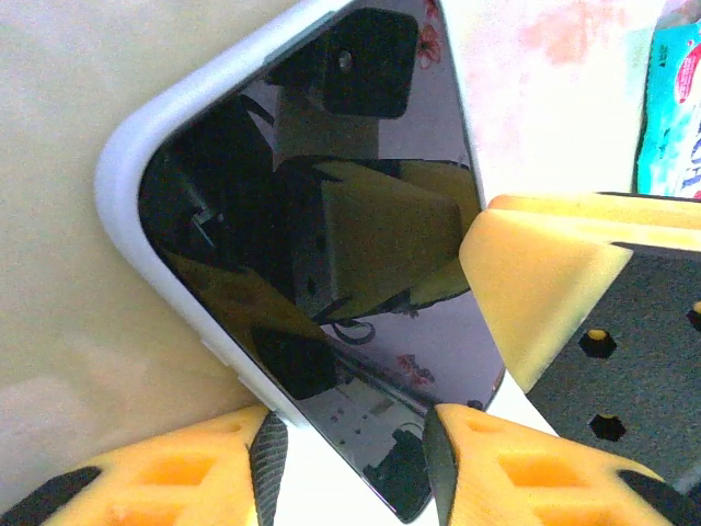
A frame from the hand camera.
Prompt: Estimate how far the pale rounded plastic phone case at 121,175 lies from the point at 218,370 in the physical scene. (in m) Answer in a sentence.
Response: The point at 218,370 and the pale rounded plastic phone case at 121,175 sit about 0.042 m from each other.

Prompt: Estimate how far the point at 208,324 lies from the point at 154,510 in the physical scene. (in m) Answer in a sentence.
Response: The point at 154,510 and the point at 208,324 sit about 0.027 m from each other.

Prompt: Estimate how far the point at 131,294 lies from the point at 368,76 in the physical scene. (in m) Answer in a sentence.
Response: The point at 368,76 and the point at 131,294 sit about 0.054 m from each other.

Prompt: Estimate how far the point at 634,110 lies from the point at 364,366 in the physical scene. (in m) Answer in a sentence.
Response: The point at 364,366 and the point at 634,110 sit about 0.241 m from each other.

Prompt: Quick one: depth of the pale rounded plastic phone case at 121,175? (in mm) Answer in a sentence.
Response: Relative to the camera, the pale rounded plastic phone case at 121,175 sits at a depth of 56 mm.

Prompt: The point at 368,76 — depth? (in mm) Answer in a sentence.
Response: The point at 368,76 sits 77 mm from the camera.

